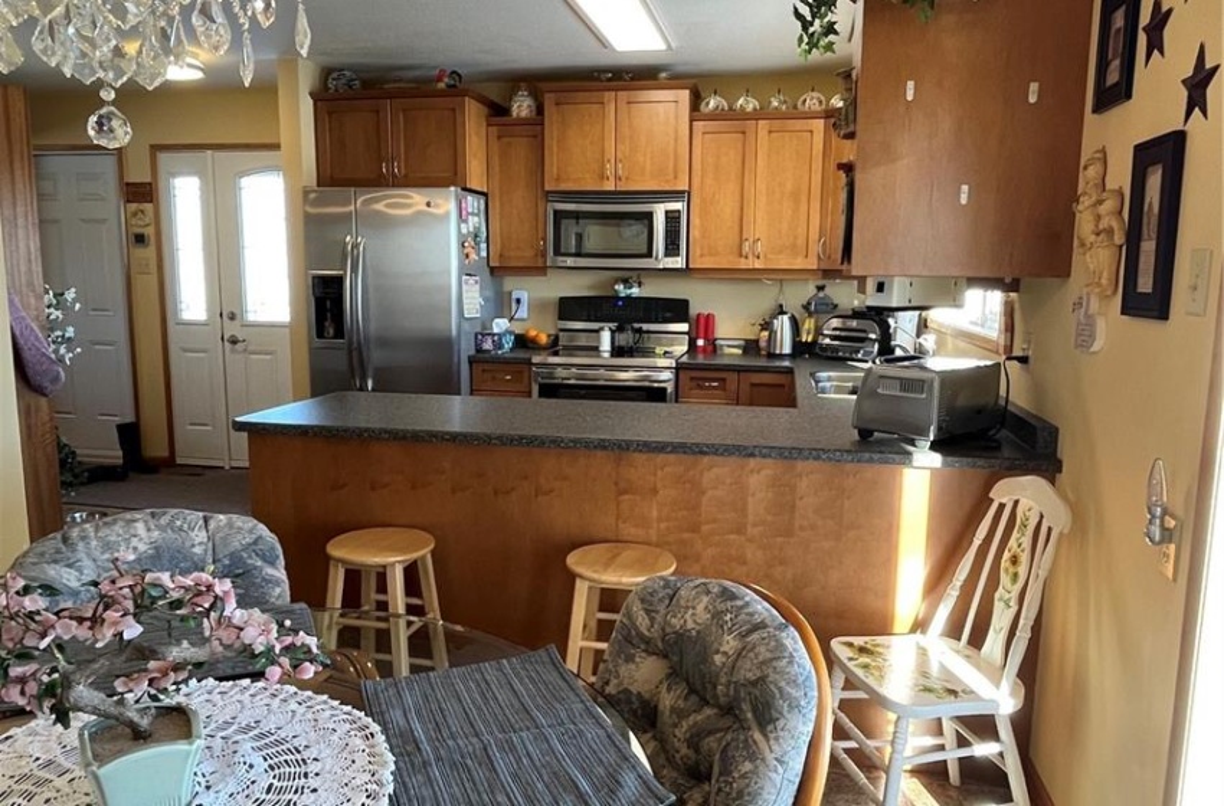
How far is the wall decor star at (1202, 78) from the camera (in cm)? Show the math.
Opposite edges: (1202, 42), (1183, 125)
Real span ≈ 15.2 cm
Apparent span = √((1202 - 1183)² + (125 - 42)²) = 85 px
Focal length ≈ 850 px
Distance = focal length · real span / apparent span = 850 · 15.2 / 85 = 152.0 cm
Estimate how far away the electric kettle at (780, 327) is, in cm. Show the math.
Opposite edges: (781, 304), (780, 356)
Real span ≈ 30.0 cm
Apparent span = √((781 - 780)² + (356 - 304)²) = 52 px
Distance = focal length · real span / apparent span = 850 · 30.0 / 52 = 490.4 cm
